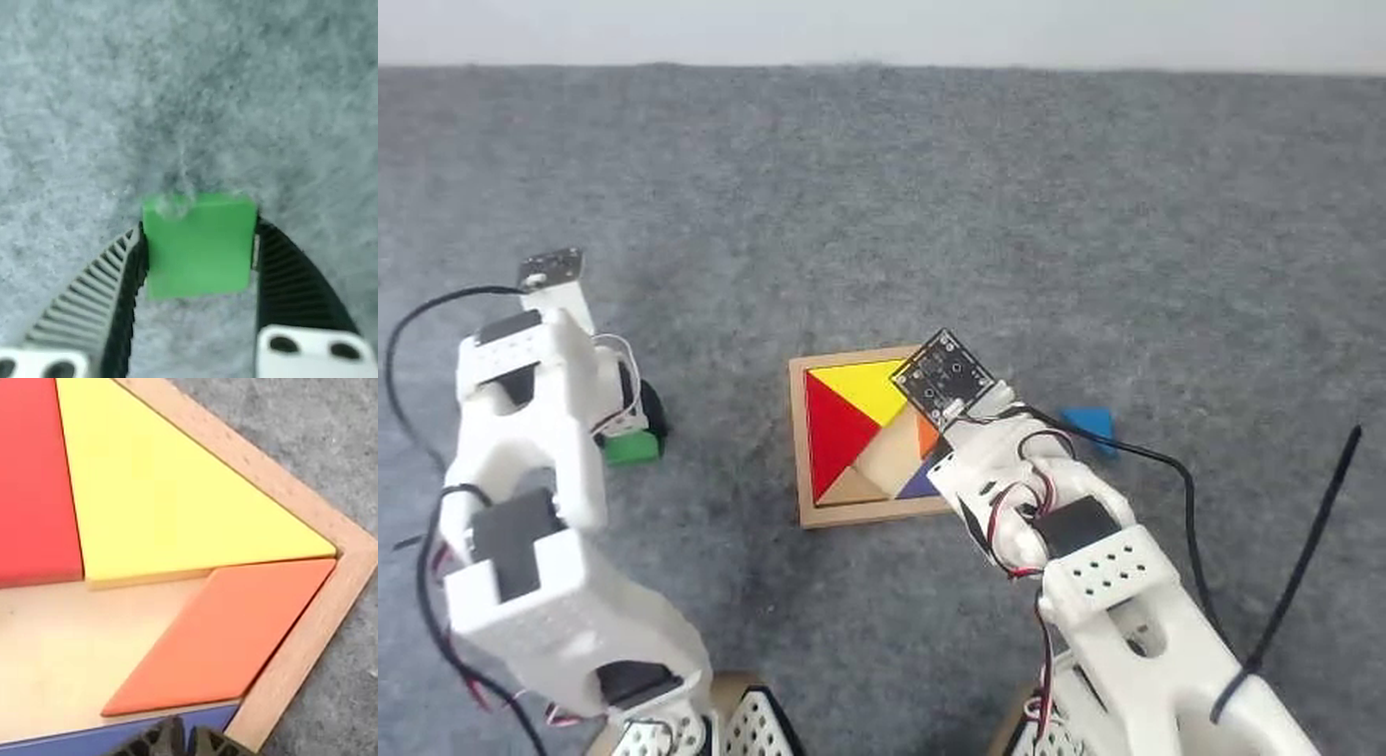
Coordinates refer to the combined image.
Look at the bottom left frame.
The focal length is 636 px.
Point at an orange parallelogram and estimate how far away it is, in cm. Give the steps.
Position in the image: (215, 640)
Opposite edges: (183, 609), (261, 670)
Apparent span = √((261 − 183)² + (670 − 609)²) = 99 px
Real span ≈ 2.6 cm
Distance from the camera = focal length × real span / apparent span = 636 × 2.6 / 99 = 16.7 cm
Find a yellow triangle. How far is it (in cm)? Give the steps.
Position in the image: (159, 485)
Opposite edges: (90, 584), (196, 442)
Apparent span = √((196 − 90)² + (584 − 442)²) = 177 px
Real span ≈ 4.9 cm
Distance from the camera = focal length × real span / apparent span = 636 × 4.9 / 177 = 17.6 cm
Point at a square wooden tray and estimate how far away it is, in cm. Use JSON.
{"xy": [351, 576], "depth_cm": 17.9}
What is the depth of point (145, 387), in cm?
17.5
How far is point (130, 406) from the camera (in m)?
0.173
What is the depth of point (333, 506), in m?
0.193
